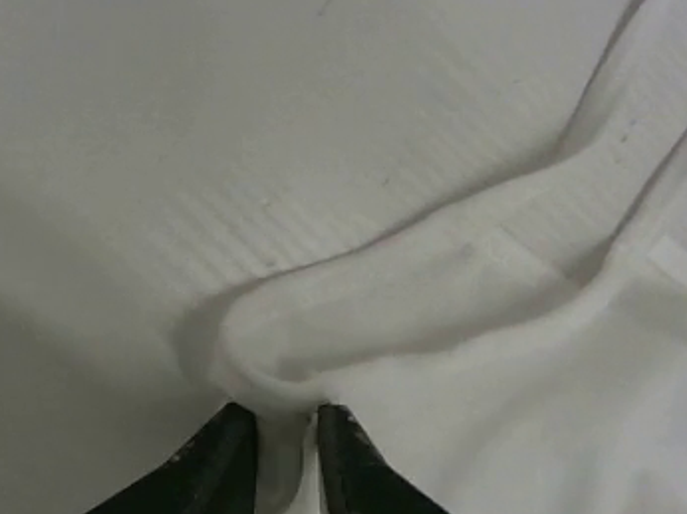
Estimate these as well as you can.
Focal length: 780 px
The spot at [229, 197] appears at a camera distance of 0.150 m.
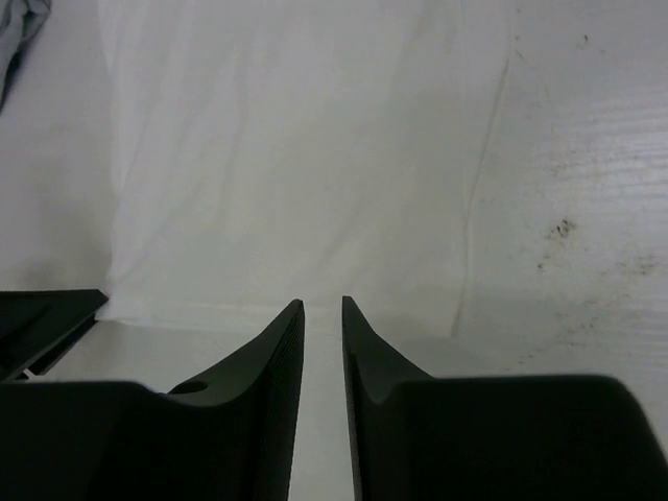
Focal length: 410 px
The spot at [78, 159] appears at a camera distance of 0.393 m.
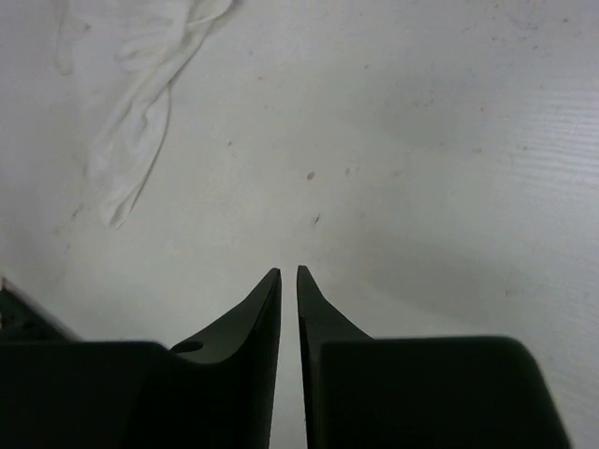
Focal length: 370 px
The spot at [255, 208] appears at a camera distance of 0.250 m.
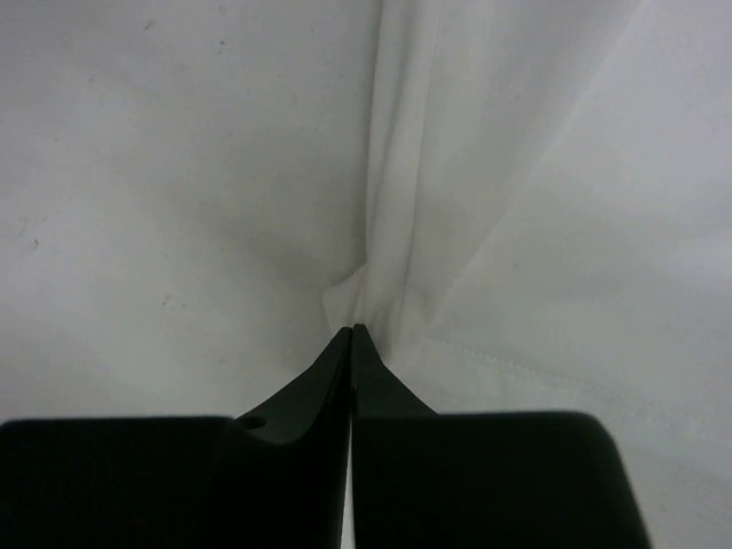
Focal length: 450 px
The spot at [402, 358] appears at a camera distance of 0.156 m.
